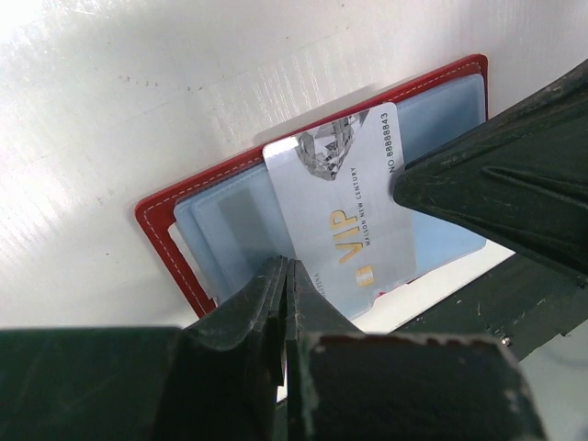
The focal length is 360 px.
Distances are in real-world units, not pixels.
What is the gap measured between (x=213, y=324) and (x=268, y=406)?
27 millimetres

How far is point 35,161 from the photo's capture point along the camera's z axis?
0.109 metres

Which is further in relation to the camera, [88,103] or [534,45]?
[534,45]

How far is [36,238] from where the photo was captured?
0.118 metres

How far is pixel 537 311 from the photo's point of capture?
0.925 feet

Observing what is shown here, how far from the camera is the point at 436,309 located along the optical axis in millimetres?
229

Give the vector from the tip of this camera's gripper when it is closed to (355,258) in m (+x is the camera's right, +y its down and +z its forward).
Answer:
(0.030, -0.001, 0.010)

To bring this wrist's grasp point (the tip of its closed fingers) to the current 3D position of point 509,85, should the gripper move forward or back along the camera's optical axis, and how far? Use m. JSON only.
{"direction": "forward", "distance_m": 0.021}

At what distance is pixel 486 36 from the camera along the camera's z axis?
153mm

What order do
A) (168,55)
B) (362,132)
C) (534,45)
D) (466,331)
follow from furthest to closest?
(466,331) → (534,45) → (362,132) → (168,55)

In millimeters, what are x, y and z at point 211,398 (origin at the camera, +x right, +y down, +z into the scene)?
(-11, 23, 47)

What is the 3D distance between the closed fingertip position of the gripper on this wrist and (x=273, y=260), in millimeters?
14

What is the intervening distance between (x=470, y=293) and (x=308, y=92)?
7.05 inches

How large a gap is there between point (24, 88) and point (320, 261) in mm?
115

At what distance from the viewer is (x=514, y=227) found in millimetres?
128

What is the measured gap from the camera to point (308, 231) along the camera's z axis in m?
0.145

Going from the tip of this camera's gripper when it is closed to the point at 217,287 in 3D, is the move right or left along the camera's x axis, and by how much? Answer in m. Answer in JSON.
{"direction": "left", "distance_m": 0.028}

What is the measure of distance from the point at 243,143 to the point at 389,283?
0.096m

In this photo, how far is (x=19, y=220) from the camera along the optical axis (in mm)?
114

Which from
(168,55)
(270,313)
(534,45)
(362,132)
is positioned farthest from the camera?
(534,45)

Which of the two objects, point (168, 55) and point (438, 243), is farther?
point (438, 243)

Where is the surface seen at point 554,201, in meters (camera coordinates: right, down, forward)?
(0.084, -0.007, 0.116)

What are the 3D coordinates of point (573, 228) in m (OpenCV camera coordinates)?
(0.091, 0.001, 0.117)

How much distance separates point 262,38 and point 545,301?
290 mm

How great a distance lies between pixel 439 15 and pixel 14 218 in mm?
169

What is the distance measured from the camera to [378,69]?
0.140 metres

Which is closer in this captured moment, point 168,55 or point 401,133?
point 168,55
